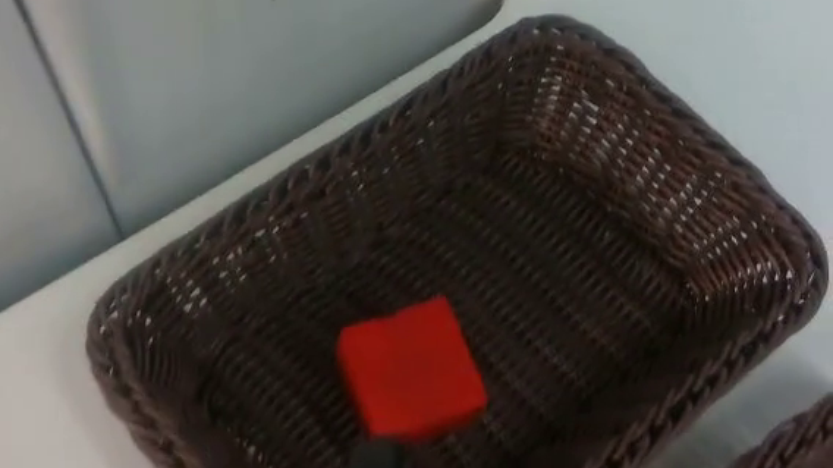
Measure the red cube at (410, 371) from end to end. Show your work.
True size ≈ 5.2 cm
Edge pixels: (390, 316), (434, 436)
Apparent size = √((434 - 390)² + (436 - 316)²) = 128 px
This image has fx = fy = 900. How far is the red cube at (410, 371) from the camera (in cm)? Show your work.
Depth = focal length · true size / apparent size = 900 · 5.2 / 128 = 36.6 cm
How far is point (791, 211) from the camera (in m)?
0.411
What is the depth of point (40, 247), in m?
0.466
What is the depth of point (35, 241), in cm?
46.0
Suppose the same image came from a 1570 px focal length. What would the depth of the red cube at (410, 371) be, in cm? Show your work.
Depth = focal length · true size / apparent size = 1570 · 5.2 / 128 = 63.8 cm
